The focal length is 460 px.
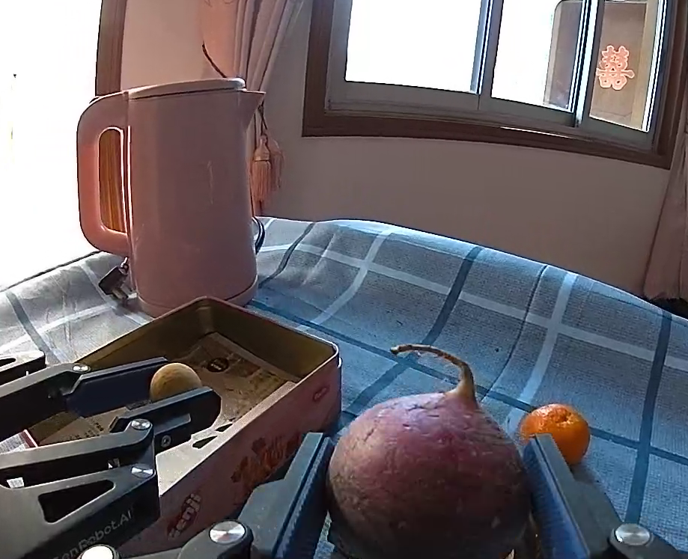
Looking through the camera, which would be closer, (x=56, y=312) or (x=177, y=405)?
(x=177, y=405)

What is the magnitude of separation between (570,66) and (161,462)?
1929mm

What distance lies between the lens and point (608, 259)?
1913 millimetres

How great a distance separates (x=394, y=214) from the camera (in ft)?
4.593

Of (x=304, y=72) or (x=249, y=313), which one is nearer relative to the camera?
(x=249, y=313)

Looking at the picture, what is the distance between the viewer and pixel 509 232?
1606mm

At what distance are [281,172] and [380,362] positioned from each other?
0.831m

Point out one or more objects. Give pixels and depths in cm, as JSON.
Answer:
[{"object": "large purple radish", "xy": [429, 495], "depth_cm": 8.5}]

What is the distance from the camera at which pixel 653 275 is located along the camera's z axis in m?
2.021

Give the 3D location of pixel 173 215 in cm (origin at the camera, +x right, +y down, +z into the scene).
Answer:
(-16.4, -6.2, 41.7)

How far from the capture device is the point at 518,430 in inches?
11.84

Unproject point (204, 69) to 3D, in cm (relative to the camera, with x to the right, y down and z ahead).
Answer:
(-36.5, -52.4, 103.5)

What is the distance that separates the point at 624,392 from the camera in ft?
1.087

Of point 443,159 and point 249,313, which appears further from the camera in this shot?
point 443,159

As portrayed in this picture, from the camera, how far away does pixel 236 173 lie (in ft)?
1.429

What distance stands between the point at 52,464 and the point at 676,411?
0.421 meters

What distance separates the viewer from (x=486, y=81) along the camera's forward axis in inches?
55.61

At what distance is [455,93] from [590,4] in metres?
0.800
